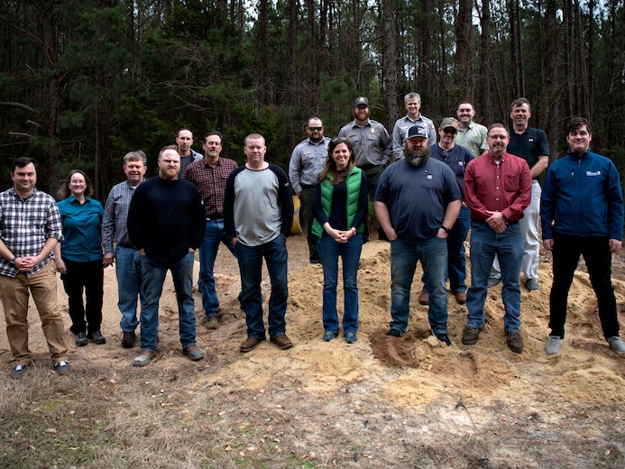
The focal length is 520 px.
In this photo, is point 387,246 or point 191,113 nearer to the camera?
point 387,246

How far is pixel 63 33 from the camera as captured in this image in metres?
22.0

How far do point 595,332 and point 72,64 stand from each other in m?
15.2

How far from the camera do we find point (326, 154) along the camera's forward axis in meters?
6.44

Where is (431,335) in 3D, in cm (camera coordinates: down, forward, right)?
(96, 498, 113)

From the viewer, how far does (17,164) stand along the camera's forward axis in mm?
4583

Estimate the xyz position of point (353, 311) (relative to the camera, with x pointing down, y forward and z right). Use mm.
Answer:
(754, 5126, 406)

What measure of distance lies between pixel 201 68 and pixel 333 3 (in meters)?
11.7

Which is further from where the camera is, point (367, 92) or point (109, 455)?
point (367, 92)

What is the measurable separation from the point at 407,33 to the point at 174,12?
1913cm

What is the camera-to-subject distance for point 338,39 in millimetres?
20737

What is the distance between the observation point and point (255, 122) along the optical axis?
1425 centimetres

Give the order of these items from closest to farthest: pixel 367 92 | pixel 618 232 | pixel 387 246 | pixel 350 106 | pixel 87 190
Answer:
pixel 618 232
pixel 87 190
pixel 387 246
pixel 350 106
pixel 367 92

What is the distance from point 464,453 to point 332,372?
1.47m

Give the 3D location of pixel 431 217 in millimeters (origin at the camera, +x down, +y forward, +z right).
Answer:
(-151, 4733, 1075)

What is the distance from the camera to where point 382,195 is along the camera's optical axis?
4998 mm

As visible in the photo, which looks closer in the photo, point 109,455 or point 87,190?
point 109,455

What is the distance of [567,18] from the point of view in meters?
18.7

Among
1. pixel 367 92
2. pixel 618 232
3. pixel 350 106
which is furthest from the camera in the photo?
pixel 367 92

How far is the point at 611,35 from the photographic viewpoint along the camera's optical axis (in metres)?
22.3

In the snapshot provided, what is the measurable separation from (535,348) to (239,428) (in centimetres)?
296

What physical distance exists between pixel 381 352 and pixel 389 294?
1.54 m

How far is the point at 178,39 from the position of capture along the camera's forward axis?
14.5 m
